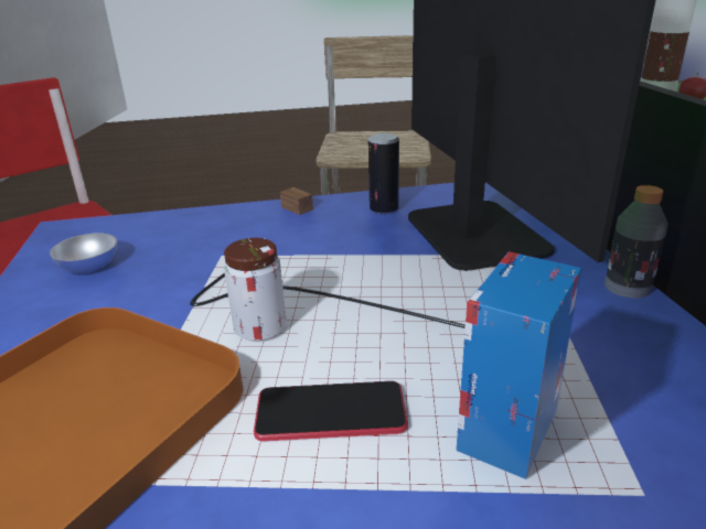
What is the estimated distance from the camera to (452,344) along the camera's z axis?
0.675 m

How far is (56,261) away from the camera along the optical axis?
828mm

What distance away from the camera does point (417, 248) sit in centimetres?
89.8

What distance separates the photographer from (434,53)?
97.8cm

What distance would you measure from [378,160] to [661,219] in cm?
44.2

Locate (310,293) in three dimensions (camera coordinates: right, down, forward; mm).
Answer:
(-58, 40, 787)

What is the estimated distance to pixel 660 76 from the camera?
1455 millimetres

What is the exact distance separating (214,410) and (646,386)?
44.5cm

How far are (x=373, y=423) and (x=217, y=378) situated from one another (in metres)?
0.186

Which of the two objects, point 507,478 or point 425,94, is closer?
point 507,478

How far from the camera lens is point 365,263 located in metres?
0.858

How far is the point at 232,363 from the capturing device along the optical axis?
630 mm

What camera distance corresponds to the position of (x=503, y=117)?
78.4cm

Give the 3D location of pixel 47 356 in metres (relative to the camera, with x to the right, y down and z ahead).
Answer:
(-0.358, 0.108, 0.674)

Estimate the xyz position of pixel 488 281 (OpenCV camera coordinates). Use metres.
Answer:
(0.113, 0.014, 0.479)

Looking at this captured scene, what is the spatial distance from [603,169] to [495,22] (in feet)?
0.943

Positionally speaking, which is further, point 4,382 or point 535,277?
point 4,382

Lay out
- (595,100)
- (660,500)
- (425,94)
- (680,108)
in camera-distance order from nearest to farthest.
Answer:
(660,500) < (595,100) < (680,108) < (425,94)

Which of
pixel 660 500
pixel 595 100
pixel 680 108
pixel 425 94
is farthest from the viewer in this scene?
pixel 425 94

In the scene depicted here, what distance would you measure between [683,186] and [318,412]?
0.550 metres

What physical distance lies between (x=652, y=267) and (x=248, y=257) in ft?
1.663

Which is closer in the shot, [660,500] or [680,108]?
[660,500]

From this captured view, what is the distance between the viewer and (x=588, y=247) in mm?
646
